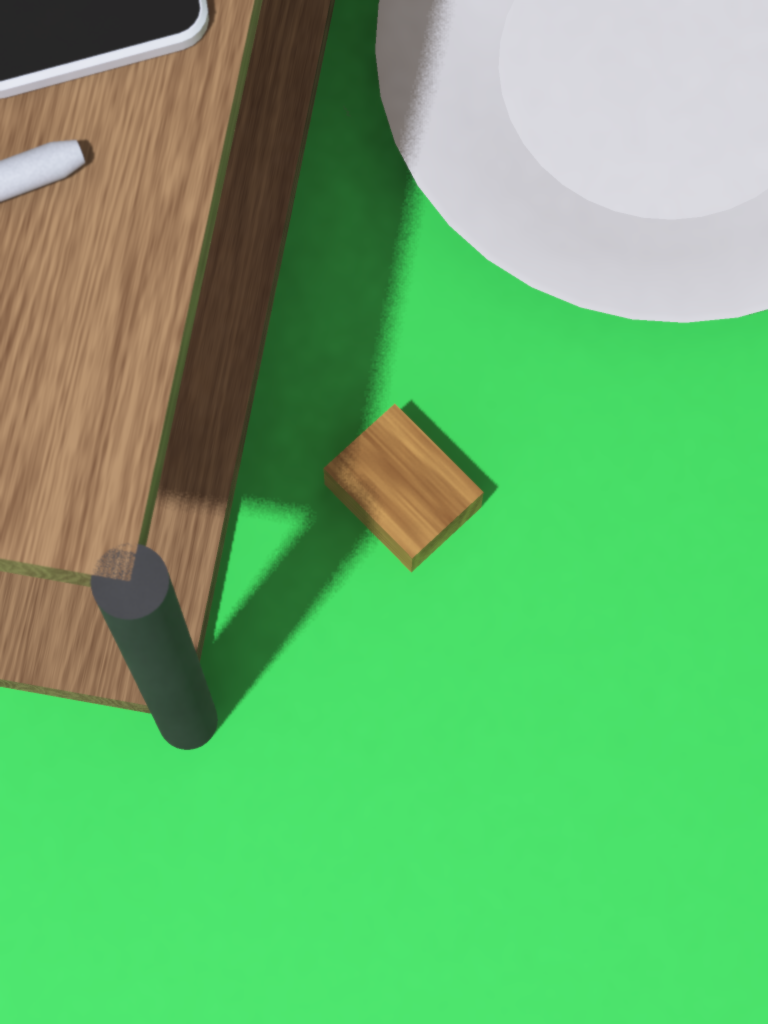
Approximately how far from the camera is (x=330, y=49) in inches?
36.61

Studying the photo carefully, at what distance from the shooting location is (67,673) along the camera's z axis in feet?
2.779

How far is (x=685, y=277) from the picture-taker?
2.920 ft

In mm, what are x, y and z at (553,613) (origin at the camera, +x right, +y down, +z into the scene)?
(62, 37, 870)

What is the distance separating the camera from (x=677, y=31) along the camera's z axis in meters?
0.928

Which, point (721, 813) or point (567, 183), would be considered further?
point (567, 183)

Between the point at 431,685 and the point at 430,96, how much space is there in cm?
22.6

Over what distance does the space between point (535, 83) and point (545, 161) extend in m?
0.033

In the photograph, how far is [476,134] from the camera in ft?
2.985

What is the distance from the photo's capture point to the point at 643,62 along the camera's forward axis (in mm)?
924

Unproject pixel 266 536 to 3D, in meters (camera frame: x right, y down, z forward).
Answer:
(-0.043, 0.009, 0.878)

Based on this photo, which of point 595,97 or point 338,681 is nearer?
point 338,681

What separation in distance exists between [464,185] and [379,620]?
0.168m

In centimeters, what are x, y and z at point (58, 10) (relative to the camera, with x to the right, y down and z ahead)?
(-9.5, -14.6, 69.2)

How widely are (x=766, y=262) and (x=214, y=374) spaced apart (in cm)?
21.1

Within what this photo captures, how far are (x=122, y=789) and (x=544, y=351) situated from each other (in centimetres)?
22.7

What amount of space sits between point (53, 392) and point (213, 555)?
0.649 ft

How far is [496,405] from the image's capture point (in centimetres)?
89.1

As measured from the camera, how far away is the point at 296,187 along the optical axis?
91.3 cm

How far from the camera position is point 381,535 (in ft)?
2.847

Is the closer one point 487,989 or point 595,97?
point 487,989
